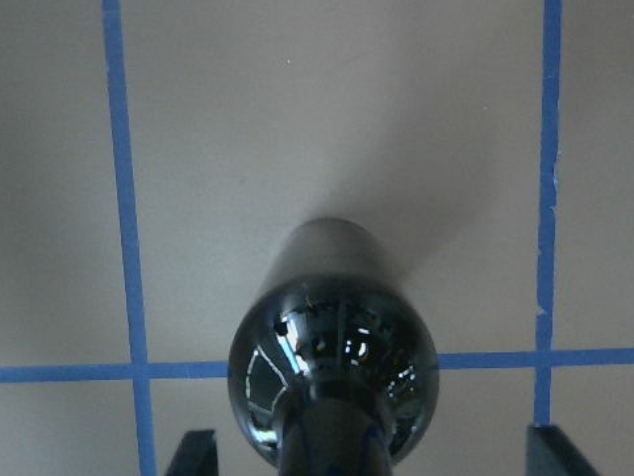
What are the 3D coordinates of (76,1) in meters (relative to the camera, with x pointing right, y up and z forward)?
(-0.132, 0.130, 0.333)

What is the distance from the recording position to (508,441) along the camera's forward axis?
37.2 cm

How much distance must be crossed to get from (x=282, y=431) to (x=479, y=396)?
0.721 feet

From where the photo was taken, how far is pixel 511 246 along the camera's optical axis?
1.148 ft

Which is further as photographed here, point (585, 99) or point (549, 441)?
point (585, 99)

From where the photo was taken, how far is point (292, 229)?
35.3cm

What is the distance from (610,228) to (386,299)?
20.1 cm

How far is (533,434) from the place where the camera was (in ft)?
0.475

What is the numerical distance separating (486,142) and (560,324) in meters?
0.117

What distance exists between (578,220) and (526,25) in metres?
0.113

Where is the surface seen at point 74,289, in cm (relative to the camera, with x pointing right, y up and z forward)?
(-14.4, -3.1, 36.4)

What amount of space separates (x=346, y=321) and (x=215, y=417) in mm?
209

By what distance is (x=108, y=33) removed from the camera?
336 millimetres

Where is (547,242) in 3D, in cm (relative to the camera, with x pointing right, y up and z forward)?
(13.3, -0.3, 34.9)

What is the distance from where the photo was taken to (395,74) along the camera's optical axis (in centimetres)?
33.4

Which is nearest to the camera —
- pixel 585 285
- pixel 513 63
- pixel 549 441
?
pixel 549 441

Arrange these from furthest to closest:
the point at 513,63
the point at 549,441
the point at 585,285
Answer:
the point at 585,285
the point at 513,63
the point at 549,441

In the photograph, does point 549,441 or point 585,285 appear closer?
point 549,441

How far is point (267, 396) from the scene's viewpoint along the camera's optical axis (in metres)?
0.195

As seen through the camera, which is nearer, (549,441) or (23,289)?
(549,441)

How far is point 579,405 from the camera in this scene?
0.366 metres

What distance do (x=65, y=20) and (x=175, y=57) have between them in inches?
2.52

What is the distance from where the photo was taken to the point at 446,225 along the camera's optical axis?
0.349 meters
